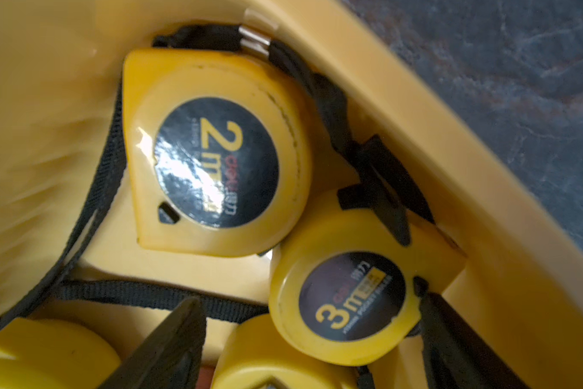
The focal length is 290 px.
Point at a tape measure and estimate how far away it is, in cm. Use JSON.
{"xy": [219, 152], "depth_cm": 7.7}
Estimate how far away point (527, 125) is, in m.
0.10
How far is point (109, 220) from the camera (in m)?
0.12
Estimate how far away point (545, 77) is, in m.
0.10
